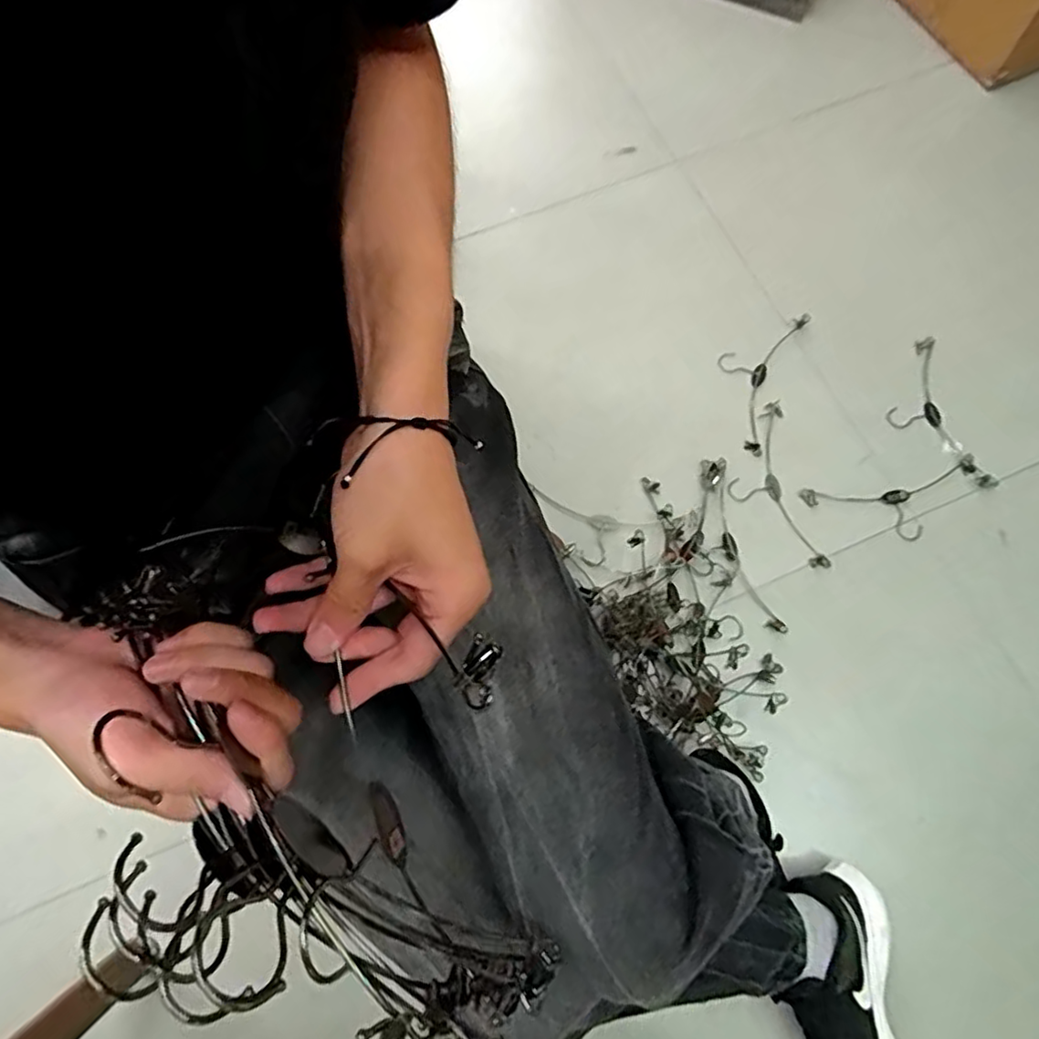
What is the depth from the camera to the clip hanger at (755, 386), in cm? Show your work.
Opposite edges: (806, 313), (753, 456)
True span across the view ≈ 25.2 cm
Apparent span = √((806 − 753)² + (456 − 313)²) = 153 px
Focal length ≈ 640 px
Distance = focal length × true span ÷ apparent span = 640 × 25.2 ÷ 153 = 105.4 cm
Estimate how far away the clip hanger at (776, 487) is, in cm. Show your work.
Opposite edges: (768, 402), (822, 569)
True span across the view ≈ 27.6 cm
Apparent span = √((822 − 768)² + (569 − 402)²) = 176 px
Distance = focal length × true span ÷ apparent span = 640 × 27.6 ÷ 176 = 100.4 cm
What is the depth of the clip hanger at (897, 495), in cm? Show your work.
Opposite edges: (809, 507), (982, 469)
True span across the view ≈ 27.5 cm
Apparent span = √((982 − 809)² + (507 − 469)²) = 177 px
Distance = focal length × true span ÷ apparent span = 640 × 27.5 ÷ 177 = 99.4 cm
